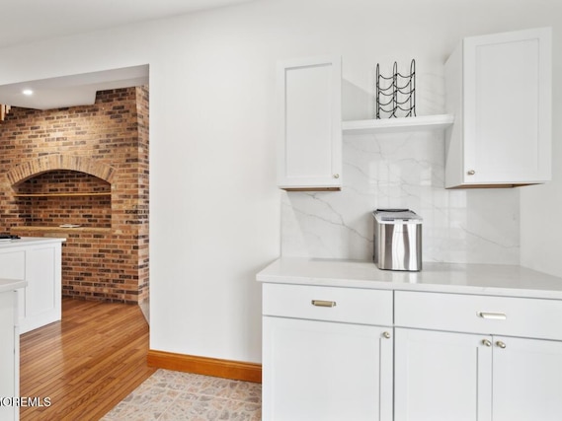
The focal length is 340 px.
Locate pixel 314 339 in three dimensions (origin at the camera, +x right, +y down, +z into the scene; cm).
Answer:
(16, 64, 169)

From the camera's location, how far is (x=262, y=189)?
7.89 feet

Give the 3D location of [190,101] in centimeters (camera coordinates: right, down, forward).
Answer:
(-68, -82, 254)

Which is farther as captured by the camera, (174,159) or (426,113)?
(174,159)

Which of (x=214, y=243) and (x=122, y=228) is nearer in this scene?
(x=214, y=243)

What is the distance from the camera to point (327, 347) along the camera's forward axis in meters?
1.68

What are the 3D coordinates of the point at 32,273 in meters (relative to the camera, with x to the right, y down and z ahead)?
(-2.50, 0.63, 3.35)

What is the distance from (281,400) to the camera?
1.74 m

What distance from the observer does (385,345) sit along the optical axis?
5.27 ft

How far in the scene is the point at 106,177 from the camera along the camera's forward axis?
4.59 metres

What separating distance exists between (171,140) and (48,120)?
3.55 metres

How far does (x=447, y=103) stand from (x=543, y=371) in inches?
57.8

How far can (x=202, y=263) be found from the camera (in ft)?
8.23

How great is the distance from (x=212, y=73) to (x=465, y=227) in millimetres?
2004

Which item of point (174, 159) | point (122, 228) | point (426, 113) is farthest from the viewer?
point (122, 228)

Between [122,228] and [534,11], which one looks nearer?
[534,11]

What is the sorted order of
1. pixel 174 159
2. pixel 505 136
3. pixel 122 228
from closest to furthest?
pixel 505 136 < pixel 174 159 < pixel 122 228

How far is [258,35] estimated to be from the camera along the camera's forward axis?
2.42 metres

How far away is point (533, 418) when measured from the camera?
1.48 metres

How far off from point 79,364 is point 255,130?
2.25 metres

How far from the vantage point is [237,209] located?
245cm

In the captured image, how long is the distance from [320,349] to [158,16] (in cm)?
258

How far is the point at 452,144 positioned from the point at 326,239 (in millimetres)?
938
